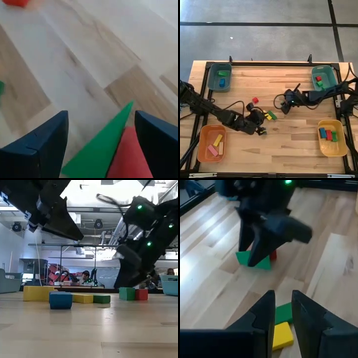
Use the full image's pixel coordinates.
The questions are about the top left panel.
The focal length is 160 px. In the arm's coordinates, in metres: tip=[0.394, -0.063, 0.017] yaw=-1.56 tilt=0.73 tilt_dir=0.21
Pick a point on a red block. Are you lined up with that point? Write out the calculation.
Red block: at (130, 153)
Where the gripper would land if lowered vertically: (106, 122)
Offset right in the picture ~ 0.017 m
Offset up in the picture ~ -0.024 m
Picture right, in the arm's axes = (cos(yaw), sin(yaw)) = (cos(-1.56), sin(-1.56)) = (0.011, -1.000)
Picture up, in the arm's axes = (-sin(yaw), cos(yaw)) = (1.000, 0.011)
Move = offset right * picture right + offset up * picture up = 0.017 * (0.011, -1.000) + (-0.024) * (1.000, 0.011) = (-0.024, -0.017) m
Target = tip + move = (0.394, -0.063) + (-0.024, -0.017) = (0.370, -0.080) m
Distance to move = sqrt((-0.024)**2 + (-0.017)**2) = 0.029 m
Lined up (within 0.02 m)? 0.029 >= 0.02, so no
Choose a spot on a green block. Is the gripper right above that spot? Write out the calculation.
Green block: at (98, 146)
Where the gripper would land if lowered vertically: (106, 122)
Offset right in the picture ~ -0.004 m
Offset up in the picture ~ -0.019 m
Picture right, in the arm's axes = (cos(yaw), sin(yaw)) = (cos(-1.56), sin(-1.56)) = (0.011, -1.000)
Picture up, in the arm's axes = (-sin(yaw), cos(yaw)) = (1.000, 0.011)
Move = offset right * picture right + offset up * picture up = -0.004 * (0.011, -1.000) + (-0.019) * (1.000, 0.011) = (-0.019, 0.004) m
Target = tip + move = (0.394, -0.063) + (-0.019, 0.004) = (0.375, -0.059) m
Distance to move = sqrt((-0.019)**2 + 0.004**2) = 0.019 m
Lined up (within 0.02 m)? 0.019 < 0.02, so yes
